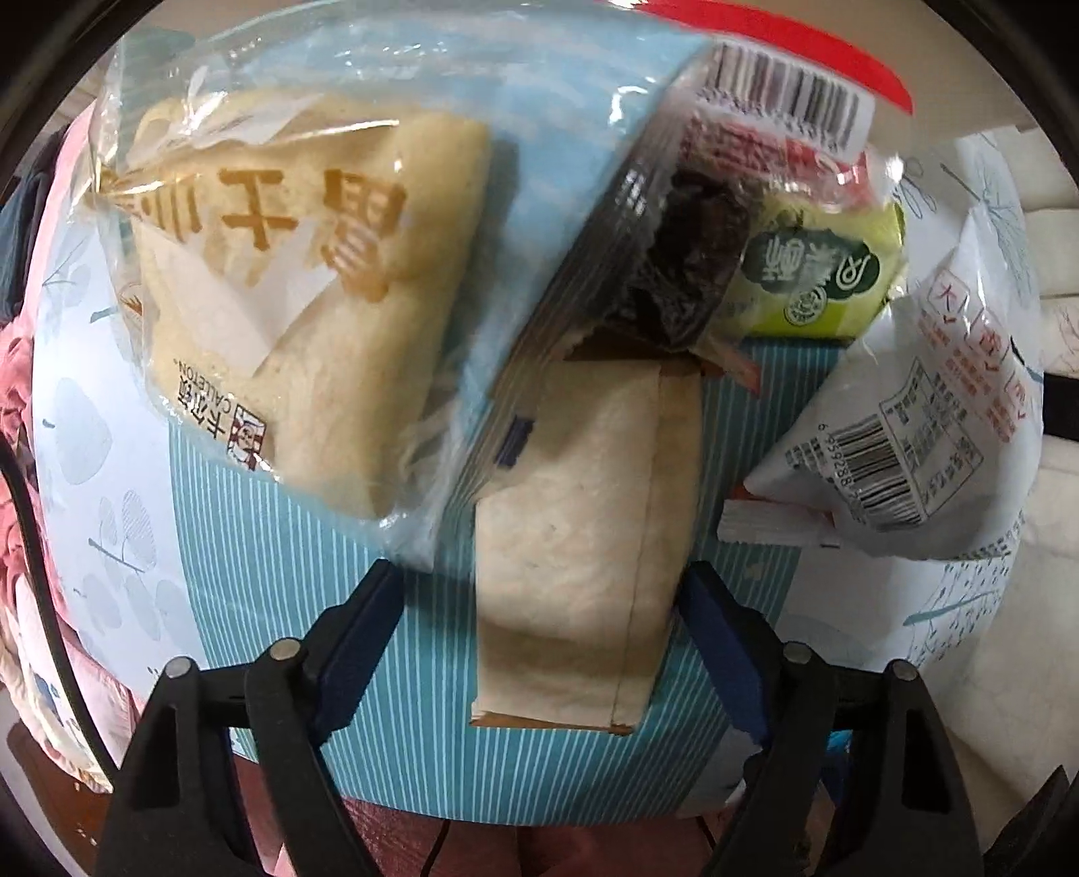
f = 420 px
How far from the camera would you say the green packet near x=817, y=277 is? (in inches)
3

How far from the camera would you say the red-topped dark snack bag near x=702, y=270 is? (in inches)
3

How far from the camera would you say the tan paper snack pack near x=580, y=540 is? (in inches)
4

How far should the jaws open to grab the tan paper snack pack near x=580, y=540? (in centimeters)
5

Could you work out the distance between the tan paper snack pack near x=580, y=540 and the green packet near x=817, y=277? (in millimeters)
83

